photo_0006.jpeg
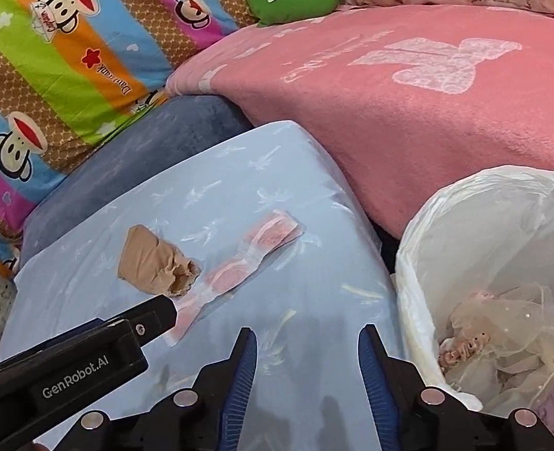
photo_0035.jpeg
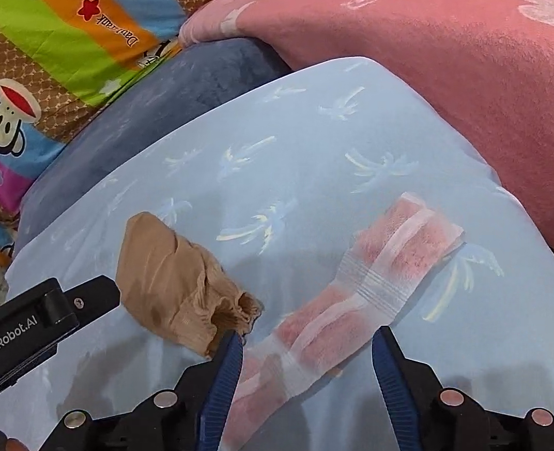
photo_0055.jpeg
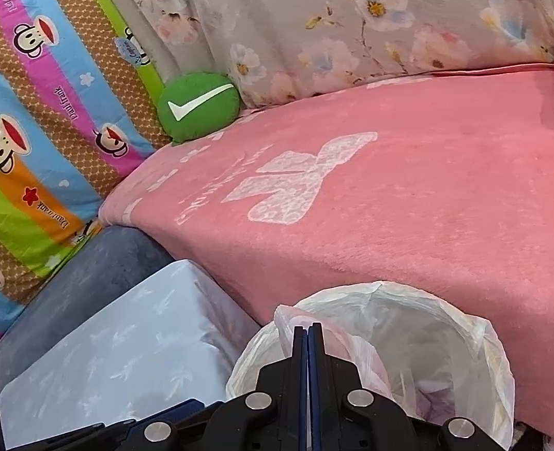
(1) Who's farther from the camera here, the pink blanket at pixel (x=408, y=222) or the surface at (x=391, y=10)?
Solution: The surface at (x=391, y=10).
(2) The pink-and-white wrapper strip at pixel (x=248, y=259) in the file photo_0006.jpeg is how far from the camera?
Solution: 28.5 cm.
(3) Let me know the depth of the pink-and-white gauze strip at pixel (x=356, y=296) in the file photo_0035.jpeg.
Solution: 13.7 cm.
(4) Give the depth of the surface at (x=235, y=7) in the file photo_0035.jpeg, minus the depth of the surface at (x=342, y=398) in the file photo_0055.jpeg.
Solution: 55.1 cm.
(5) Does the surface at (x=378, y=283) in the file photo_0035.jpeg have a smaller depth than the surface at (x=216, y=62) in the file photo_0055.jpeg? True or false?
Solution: True.
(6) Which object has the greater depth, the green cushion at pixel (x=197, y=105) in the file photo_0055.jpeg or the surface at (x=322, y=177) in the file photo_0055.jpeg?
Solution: The green cushion at pixel (x=197, y=105) in the file photo_0055.jpeg.
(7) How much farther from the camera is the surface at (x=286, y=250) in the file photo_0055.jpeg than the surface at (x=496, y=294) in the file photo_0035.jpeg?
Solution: 29.1 cm.
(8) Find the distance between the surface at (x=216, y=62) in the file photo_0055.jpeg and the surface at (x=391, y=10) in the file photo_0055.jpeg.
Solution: 77.8 cm.
